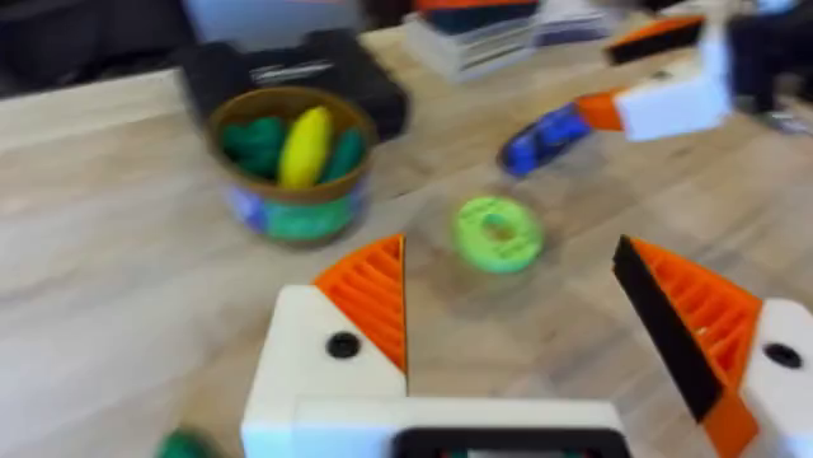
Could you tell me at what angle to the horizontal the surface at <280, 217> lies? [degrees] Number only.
86

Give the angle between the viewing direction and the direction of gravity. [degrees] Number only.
40

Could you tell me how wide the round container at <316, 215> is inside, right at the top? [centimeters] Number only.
12.7

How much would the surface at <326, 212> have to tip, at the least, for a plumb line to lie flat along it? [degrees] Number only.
3

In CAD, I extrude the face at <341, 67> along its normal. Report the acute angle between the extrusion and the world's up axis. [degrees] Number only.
2

